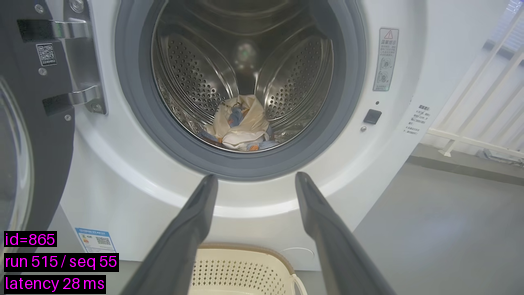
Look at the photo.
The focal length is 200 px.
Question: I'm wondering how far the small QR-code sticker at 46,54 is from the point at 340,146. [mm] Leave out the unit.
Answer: 376

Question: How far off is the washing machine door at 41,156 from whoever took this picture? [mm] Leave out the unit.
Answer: 189

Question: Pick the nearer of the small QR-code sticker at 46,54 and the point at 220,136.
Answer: small QR-code sticker at 46,54

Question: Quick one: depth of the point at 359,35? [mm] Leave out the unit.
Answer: 233

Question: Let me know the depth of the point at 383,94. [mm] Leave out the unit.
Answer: 279

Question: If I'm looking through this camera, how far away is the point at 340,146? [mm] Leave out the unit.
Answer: 327

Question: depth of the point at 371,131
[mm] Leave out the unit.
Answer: 311

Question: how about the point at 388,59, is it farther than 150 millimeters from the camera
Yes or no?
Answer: yes

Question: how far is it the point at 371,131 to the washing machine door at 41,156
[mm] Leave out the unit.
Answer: 415

